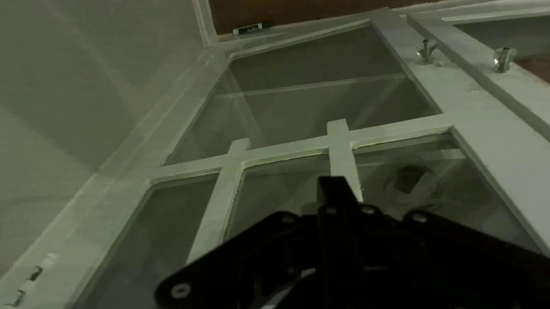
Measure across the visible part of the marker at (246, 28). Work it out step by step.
Real span ~ 12.7 cm
Endpoints: (232, 32), (272, 23)
Span in pixels = sqrt((272 - 232)**2 + (32 - 23)**2) = 41 px
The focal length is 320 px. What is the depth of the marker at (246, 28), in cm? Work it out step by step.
Distance from the camera = focal length * real span / span in pixels = 320 * 12.7 / 41 = 99.1 cm
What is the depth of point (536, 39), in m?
0.79
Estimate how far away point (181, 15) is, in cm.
77.9
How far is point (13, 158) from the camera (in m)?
0.28
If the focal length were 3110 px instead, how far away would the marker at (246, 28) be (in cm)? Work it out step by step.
Distance from the camera = focal length * real span / span in pixels = 3110 * 12.7 / 41 = 963.3 cm
